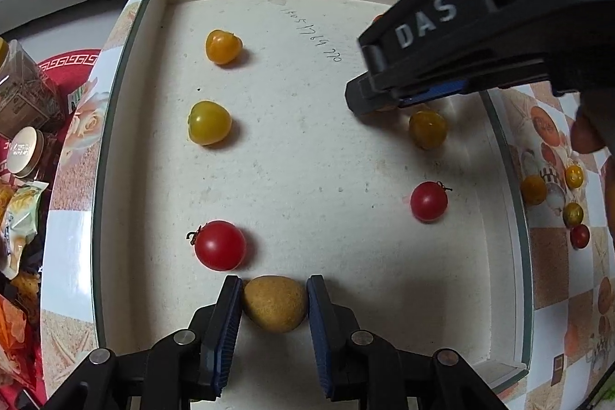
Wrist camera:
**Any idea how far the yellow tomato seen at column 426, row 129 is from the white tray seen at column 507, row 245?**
Just about 8.2 centimeters.

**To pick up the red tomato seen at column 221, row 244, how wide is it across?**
Roughly 2.2 centimeters.

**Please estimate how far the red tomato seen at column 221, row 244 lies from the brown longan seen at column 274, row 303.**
approx 3.2 centimeters

